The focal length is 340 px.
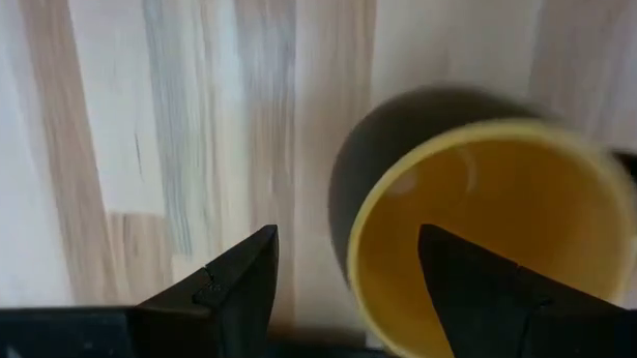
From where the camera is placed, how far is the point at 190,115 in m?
0.211

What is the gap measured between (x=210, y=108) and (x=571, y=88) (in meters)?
0.217

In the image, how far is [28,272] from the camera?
24.6 centimetres

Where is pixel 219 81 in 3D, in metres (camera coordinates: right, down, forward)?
(-0.061, -0.060, 0.204)

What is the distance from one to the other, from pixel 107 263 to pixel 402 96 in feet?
0.774

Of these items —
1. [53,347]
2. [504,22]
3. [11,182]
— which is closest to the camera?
[53,347]

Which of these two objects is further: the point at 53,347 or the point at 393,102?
the point at 393,102

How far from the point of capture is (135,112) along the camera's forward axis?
0.212 m

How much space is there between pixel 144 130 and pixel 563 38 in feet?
0.851

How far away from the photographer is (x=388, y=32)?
193mm

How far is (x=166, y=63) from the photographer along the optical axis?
203 millimetres

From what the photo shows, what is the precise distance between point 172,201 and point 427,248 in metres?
0.184

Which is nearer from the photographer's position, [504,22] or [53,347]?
[53,347]

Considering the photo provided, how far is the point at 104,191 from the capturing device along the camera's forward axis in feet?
0.746

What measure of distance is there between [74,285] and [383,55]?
273 millimetres

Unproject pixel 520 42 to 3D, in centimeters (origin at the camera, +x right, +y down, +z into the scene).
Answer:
(11.6, -7.9, 19.2)

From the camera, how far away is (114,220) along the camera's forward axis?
0.763ft

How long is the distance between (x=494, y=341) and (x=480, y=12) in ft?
0.606

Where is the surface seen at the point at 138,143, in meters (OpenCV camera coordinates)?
(-0.118, -0.023, 0.218)

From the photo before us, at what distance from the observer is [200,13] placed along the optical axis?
0.195 metres

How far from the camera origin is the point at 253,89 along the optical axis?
204 millimetres

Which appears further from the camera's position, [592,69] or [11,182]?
[11,182]

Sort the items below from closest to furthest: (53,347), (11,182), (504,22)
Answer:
(53,347)
(504,22)
(11,182)
